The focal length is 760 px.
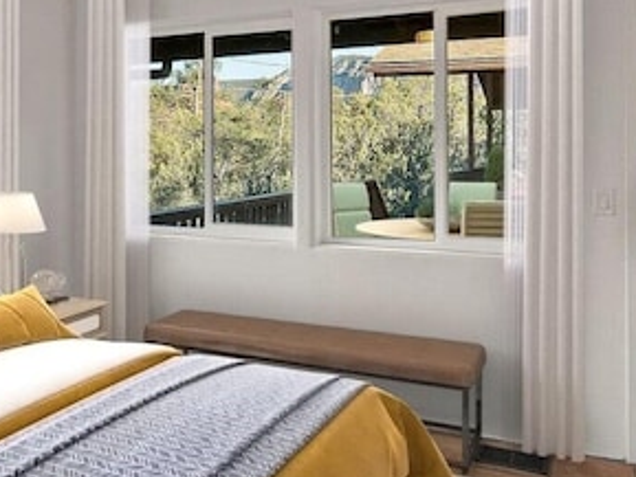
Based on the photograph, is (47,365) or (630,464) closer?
(47,365)

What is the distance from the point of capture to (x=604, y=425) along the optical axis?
3.59 m

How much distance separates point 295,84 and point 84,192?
5.01 ft

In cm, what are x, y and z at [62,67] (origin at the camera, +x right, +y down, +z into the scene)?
(-158, -106, 450)

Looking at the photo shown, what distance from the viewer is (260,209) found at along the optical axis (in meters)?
4.37

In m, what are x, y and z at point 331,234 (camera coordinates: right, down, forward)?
(0.06, -0.03, 4.18)

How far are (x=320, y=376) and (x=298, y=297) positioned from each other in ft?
4.81

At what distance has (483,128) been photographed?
3.80m

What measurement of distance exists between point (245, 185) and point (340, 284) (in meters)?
0.84

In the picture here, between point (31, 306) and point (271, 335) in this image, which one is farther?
point (271, 335)

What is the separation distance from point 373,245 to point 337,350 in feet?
2.36

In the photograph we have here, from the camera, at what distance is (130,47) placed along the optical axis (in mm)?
4326

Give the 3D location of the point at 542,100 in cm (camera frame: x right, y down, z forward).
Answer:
(99, -62, 341)

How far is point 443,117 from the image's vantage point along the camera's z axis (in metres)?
3.87

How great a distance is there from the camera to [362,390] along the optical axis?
104 inches

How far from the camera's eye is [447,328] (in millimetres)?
3839

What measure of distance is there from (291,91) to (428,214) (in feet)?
3.27

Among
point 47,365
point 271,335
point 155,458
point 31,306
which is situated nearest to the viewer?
point 155,458

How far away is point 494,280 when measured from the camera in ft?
12.3

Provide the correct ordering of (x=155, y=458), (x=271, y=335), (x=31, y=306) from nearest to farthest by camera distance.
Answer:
(x=155, y=458), (x=31, y=306), (x=271, y=335)

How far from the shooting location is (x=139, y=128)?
4.38m

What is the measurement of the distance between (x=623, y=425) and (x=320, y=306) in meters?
1.50

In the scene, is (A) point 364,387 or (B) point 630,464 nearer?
(A) point 364,387
